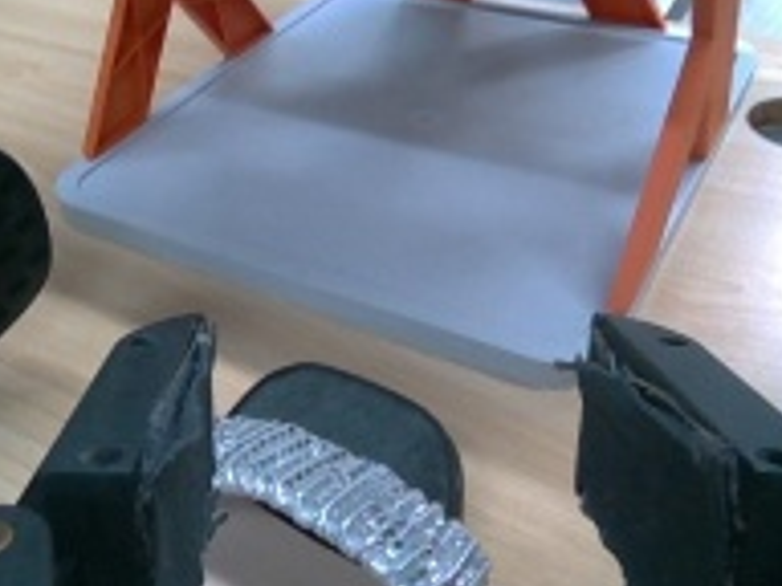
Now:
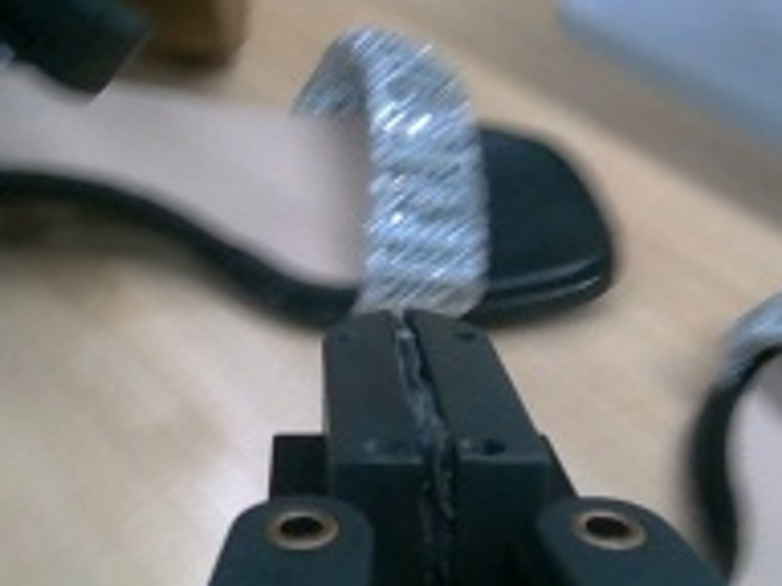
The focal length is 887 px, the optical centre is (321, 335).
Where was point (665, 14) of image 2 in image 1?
[151, 183]
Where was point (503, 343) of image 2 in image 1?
out of view
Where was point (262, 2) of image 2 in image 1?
out of view
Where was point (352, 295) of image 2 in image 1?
out of view
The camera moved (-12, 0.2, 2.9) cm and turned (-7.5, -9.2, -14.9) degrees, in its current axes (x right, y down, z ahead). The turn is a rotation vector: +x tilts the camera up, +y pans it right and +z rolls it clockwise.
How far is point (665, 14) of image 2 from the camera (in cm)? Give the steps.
Same point in image 1: (151, 183)
Lens distortion: small
Without the rotation = (151, 183) rotated by (7.5, 9.2, 14.9) degrees = (351, 43)
Disparity in x = 351 − 665 = -314 px
Pixels from centre = 351 − 321 = 30 px
Depth = (focal length × move right − pixels from centre × move ahead) ÷ disparity = (887 × (-12) − 30 × 2.9) ÷ (-314) = (-10644 − 87) ÷ (-314) = -10731 ÷ (-314) = 34.2 cm
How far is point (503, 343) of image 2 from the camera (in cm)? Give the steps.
Same point in image 1: out of view, so can't triangulate
Depth by eye ≈ 24.5 cm
